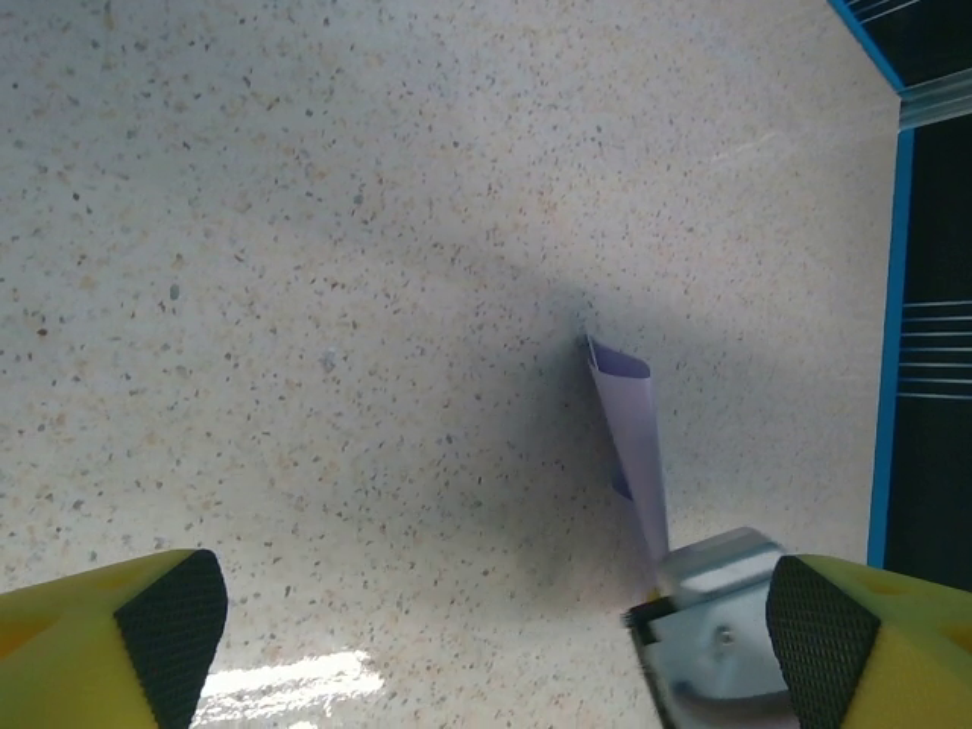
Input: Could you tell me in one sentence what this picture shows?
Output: A pale speckled surface with a curled piece of thin purple material next to a shiny metal object, seen between two yellow gripper fingers with dark pads.
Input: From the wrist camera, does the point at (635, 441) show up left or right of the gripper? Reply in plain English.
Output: Right!
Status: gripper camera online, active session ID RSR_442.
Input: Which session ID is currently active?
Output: The active session ID is RSR_442.
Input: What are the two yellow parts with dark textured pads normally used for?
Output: They are gripper fingers, normally used for grasping and holding objects.
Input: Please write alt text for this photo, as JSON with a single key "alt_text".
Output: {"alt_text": "Curled purple strip and a shiny metal object on a speckled pale surface, with yellow gripper fingers in the lower corners."}
